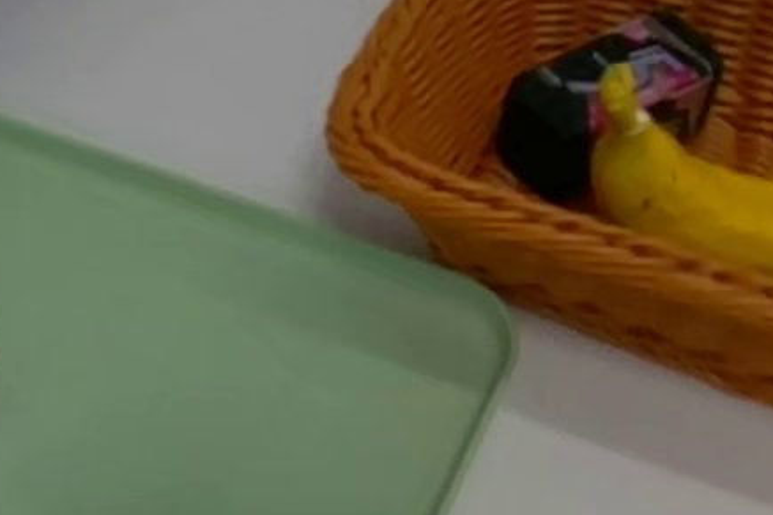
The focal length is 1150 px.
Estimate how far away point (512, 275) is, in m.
0.417
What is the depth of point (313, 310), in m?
0.446
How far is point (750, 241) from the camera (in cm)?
41.0
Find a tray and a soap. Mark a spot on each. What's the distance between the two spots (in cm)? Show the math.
Tray: at (246, 367), depth ≈ 43.2 cm
Soap: at (552, 115), depth ≈ 43.2 cm
Difference in the image plane ≈ 14.9 cm
Depth difference = 43.2 − 43.2 = 0.0 cm
Total distance = √(difference in the image plane² + depth difference²) = √(14.9² + 0.0²) = 14.9 cm
